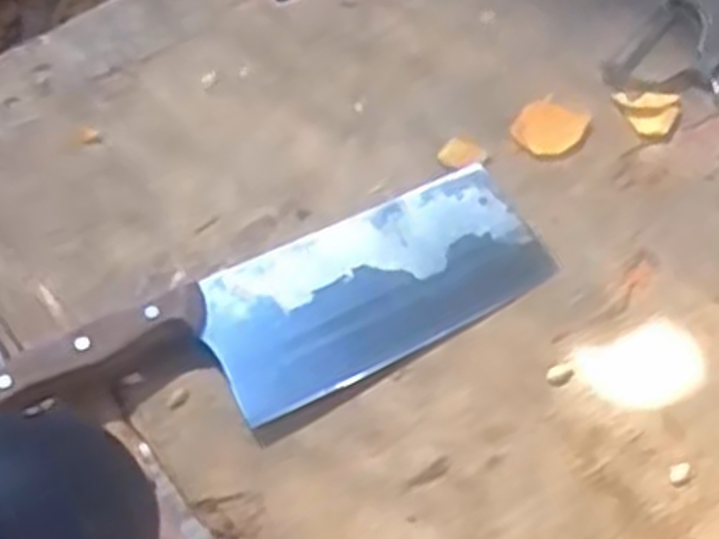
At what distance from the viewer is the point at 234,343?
595 mm

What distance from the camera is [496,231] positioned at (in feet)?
2.121

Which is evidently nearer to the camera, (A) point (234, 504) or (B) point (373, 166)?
(A) point (234, 504)

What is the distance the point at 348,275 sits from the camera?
2.033ft

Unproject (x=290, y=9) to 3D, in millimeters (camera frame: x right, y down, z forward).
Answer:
(-49, -185, 768)

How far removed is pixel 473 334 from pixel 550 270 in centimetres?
6.5

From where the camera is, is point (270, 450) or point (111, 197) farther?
point (111, 197)

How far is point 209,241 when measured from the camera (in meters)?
0.644

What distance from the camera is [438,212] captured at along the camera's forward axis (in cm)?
64.9

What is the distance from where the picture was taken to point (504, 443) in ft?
1.860

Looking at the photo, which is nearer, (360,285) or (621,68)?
(360,285)

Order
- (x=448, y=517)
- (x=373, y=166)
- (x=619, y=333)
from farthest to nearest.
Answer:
1. (x=373, y=166)
2. (x=619, y=333)
3. (x=448, y=517)

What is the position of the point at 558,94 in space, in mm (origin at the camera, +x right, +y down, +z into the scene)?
(130, -115, 705)

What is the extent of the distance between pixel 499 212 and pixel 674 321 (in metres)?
0.120

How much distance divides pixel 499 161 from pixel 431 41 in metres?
0.112

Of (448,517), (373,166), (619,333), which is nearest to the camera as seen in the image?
(448,517)

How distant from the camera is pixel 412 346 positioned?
601 mm

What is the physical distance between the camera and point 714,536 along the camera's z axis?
1.763 ft

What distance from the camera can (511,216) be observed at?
653mm

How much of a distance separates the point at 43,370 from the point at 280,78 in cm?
26.1

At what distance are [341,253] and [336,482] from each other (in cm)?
13.6

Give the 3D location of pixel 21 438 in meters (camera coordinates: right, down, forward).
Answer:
(-0.137, 0.068, 0.446)

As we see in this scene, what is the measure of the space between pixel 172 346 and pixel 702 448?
0.931ft
